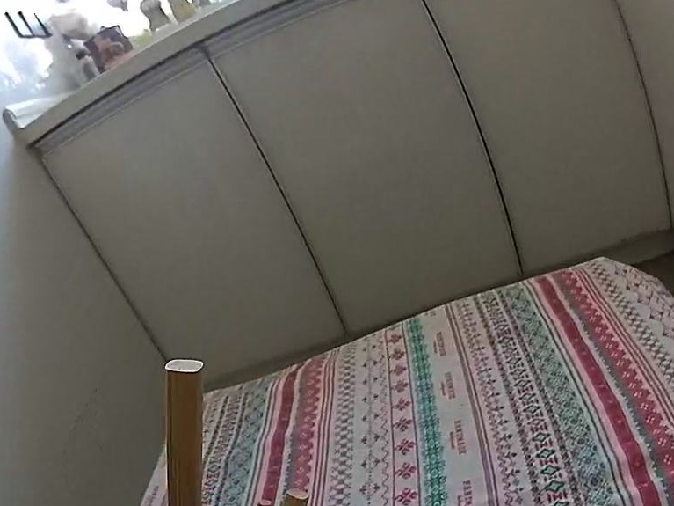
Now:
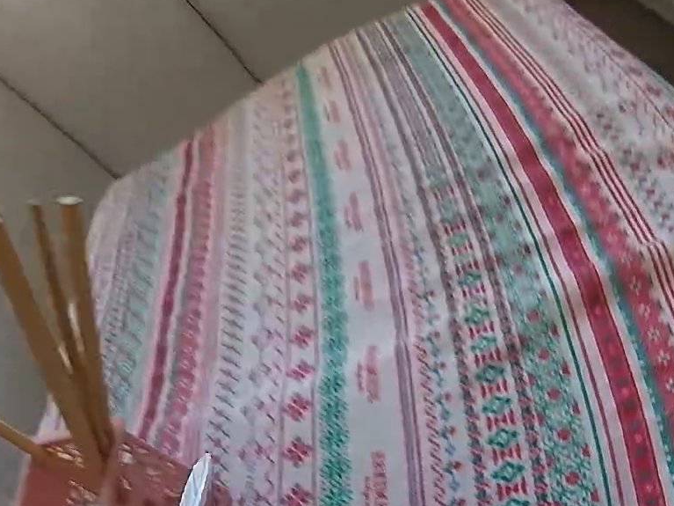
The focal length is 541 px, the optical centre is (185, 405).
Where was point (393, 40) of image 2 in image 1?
[511, 316]
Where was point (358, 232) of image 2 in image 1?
out of view
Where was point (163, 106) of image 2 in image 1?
[243, 321]
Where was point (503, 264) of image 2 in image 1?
out of view
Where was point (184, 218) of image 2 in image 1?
[280, 464]
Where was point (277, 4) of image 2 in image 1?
[377, 242]
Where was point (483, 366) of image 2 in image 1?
out of view
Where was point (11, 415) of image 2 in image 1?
out of view
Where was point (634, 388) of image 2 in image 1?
out of view
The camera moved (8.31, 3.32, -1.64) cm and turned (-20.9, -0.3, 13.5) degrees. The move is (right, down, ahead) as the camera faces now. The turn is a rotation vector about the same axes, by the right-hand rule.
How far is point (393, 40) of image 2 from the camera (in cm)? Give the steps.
In image 1: (511, 316)
Lens distortion: too large to triangulate
Estimated depth: about 42.0 cm
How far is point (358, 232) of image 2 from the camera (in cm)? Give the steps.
In image 1: out of view, so can't triangulate
Estimated depth: about 35.6 cm
